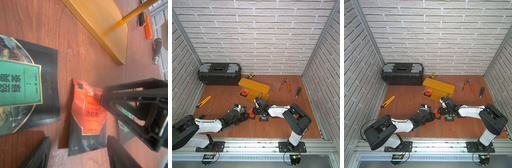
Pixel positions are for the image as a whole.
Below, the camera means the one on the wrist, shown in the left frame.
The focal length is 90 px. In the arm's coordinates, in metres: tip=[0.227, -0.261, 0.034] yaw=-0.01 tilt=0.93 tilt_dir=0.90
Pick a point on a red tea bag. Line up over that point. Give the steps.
Red tea bag: pixel (90, 115)
Where the gripper would land: (66, 134)
Gap right in the image ≈ 0.034 m
Gap up in the image ≈ 0.020 m
Image right, in the arm's axes = (cos(yaw), sin(yaw)) = (cos(-0.01), sin(-0.01)) = (1.000, -0.010)
Image up, in the arm's axes = (-sin(yaw), cos(yaw)) = (0.010, 1.000)
Move = gap right × image right + gap up × image up = 0.034 × (1.000, -0.010) + 0.020 × (0.010, 1.000) = (0.034, 0.020) m
New position = tip + move = (0.227, -0.261) + (0.034, 0.020) = (0.261, -0.241) m
Distance to move = √(0.034² + 0.020²) = 0.039 m
Lined up to begin with (within 0.02 m)? 0.039 ≥ 0.02, so no
